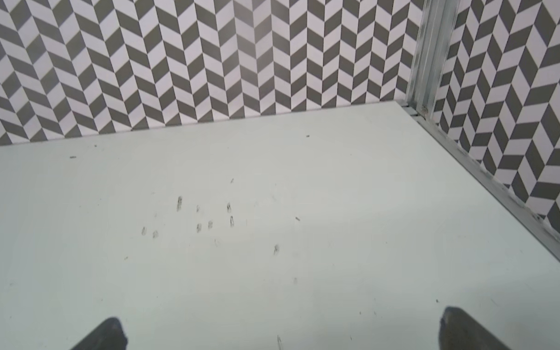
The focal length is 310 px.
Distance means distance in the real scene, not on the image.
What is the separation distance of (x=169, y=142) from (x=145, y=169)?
2.19 inches

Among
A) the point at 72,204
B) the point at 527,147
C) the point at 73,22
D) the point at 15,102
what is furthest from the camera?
the point at 15,102

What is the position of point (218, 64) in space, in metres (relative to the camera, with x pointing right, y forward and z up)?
(-0.086, 0.420, 0.145)

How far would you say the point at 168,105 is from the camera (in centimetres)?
43.8

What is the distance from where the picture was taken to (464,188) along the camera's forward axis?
33.4 centimetres

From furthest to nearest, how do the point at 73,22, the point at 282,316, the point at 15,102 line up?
the point at 15,102, the point at 73,22, the point at 282,316

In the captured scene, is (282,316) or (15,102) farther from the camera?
(15,102)

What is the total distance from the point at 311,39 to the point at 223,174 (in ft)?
0.727

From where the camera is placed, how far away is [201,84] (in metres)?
0.431

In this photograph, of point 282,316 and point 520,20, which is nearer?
point 282,316

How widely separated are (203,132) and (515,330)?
1.171 feet

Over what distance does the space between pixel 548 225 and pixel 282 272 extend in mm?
272

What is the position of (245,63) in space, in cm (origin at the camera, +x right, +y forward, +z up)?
(-4.8, 42.7, 14.7)

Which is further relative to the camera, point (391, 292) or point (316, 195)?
point (316, 195)

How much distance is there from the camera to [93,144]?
0.394m

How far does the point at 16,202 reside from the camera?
0.312 m

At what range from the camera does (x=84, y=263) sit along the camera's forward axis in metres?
0.254

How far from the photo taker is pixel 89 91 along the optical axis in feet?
1.346

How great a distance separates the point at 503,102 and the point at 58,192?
0.499m

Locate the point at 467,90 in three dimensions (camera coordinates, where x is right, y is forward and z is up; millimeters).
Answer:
(237, 401, 102)

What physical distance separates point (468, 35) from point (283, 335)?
1.293 ft

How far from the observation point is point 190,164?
1.182 ft

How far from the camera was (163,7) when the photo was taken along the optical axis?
373mm
